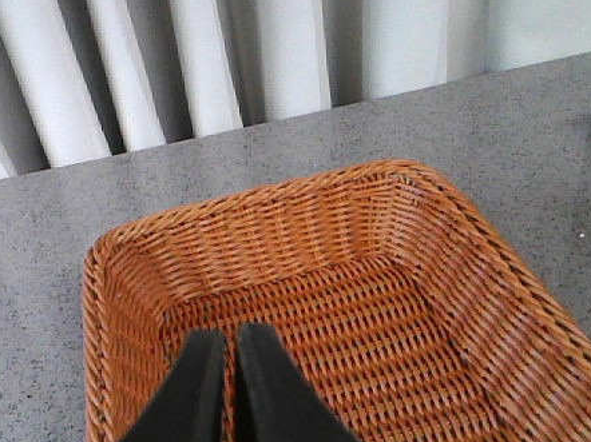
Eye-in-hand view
Operator: depth of the spot at (x=51, y=350)
Robot: Approx. 0.45 metres.
Operator: Quick one: depth of the spot at (x=441, y=277)?
Robot: Approx. 0.43 metres.
Operator: What's the depth of the spot at (x=246, y=378) in this frame?
Robot: Approx. 0.09 metres.
Operator: the depth at the spot at (x=469, y=375)?
Robot: Approx. 0.39 metres.
Operator: For this image, determine the depth of the spot at (x=159, y=10).
Robot: Approx. 0.59 metres.
Operator: in the picture how much farther away the spot at (x=72, y=103) is than the spot at (x=320, y=309)
Robot: Approx. 0.16 metres.
